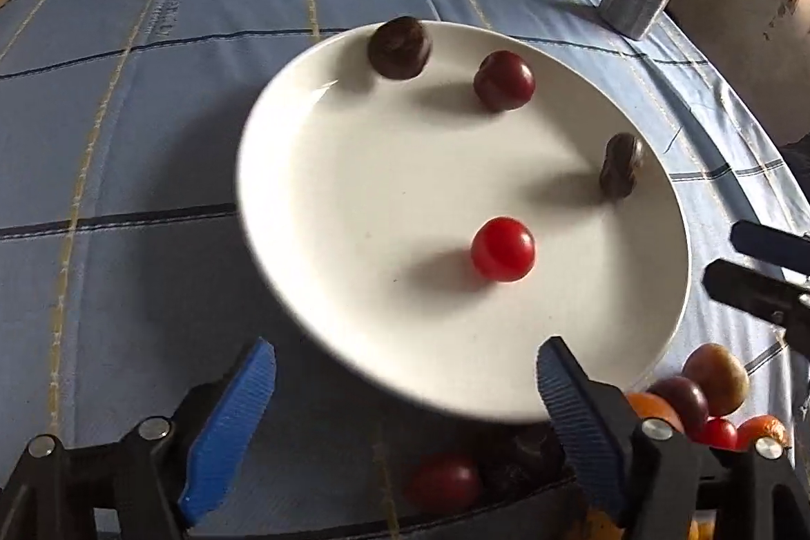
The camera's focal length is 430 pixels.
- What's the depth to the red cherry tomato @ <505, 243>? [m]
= 0.189
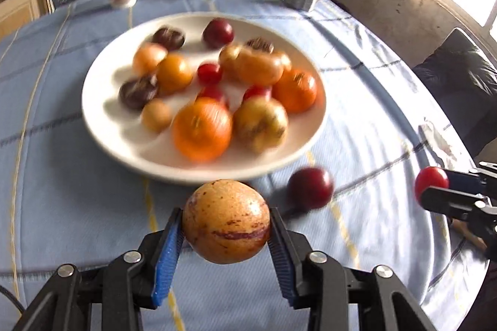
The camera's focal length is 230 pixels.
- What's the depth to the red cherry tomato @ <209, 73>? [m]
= 0.223
